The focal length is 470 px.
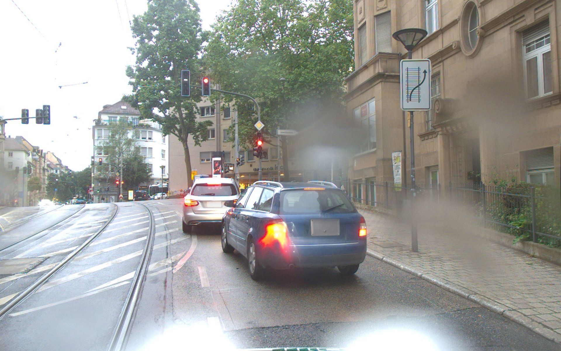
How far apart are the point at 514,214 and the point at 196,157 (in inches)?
2290

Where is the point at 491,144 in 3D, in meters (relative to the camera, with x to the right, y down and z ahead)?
(5.86, -0.75, 13.36)

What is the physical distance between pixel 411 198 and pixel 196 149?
164 ft

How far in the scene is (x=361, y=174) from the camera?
843 inches

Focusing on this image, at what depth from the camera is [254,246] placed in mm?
7311

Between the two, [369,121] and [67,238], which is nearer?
[67,238]

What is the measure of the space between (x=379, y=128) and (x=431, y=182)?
3.24 m

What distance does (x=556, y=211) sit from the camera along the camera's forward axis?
28.8ft

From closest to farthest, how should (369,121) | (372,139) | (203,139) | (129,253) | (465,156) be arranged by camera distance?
(129,253) → (465,156) → (369,121) → (372,139) → (203,139)

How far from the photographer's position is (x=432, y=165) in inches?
699

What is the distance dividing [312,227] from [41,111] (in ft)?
105

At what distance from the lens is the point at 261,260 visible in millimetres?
6958

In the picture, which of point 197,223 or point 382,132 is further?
point 382,132

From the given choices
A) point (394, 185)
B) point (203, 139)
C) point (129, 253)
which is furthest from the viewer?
point (203, 139)

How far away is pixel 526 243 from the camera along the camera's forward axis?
9.15 meters

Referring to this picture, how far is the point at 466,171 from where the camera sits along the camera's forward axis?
15497 mm

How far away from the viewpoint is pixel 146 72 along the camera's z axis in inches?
2057

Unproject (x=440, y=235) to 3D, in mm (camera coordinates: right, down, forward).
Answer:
(3816, 1459, 11569)

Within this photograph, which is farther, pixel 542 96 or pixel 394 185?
pixel 394 185

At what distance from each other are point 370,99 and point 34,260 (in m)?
15.1

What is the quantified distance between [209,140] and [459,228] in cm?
5471

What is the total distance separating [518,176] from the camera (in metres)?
13.0

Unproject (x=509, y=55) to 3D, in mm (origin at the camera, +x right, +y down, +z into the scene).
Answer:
(6370, -3168, 13374)
